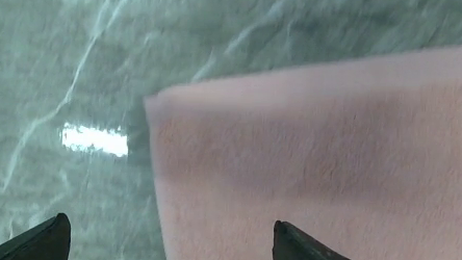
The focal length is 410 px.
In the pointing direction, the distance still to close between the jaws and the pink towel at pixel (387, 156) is 4.3 cm.
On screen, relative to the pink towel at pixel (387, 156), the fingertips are lower.
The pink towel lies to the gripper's right.
